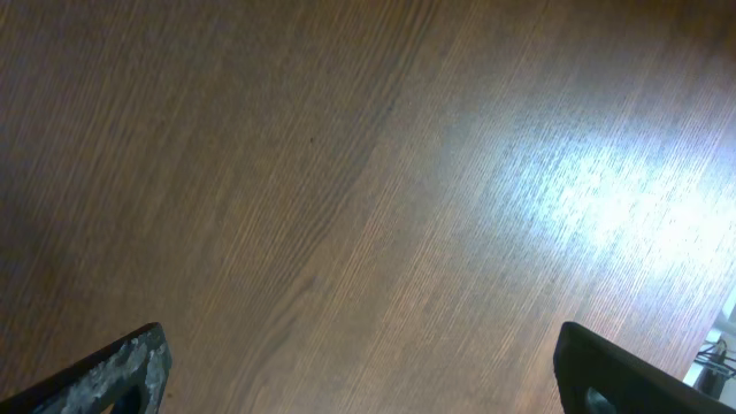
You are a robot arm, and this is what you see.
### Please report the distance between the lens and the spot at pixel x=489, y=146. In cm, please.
31.4 centimetres

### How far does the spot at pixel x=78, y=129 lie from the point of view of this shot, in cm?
27.6 centimetres

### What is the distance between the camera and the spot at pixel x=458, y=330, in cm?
33.0 centimetres

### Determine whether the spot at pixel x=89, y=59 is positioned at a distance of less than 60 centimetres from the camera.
yes

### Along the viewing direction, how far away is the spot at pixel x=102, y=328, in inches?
11.6 inches

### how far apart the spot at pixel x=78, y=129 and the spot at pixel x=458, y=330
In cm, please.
34.5 centimetres

